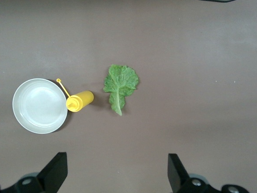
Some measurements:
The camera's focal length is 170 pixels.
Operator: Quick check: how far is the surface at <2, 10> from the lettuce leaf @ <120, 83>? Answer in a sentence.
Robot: The 3D distance between the surface at <2, 10> and the lettuce leaf @ <120, 83> comes to 48.2 centimeters.
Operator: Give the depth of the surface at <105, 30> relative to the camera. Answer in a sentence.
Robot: Relative to the camera, the surface at <105, 30> sits at a depth of 59.0 centimeters.
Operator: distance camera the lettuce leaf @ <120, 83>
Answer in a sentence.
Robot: The lettuce leaf @ <120, 83> sits 59.0 centimeters from the camera.
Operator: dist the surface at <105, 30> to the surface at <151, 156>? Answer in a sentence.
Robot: The surface at <105, 30> and the surface at <151, 156> sit about 48.0 centimeters from each other.
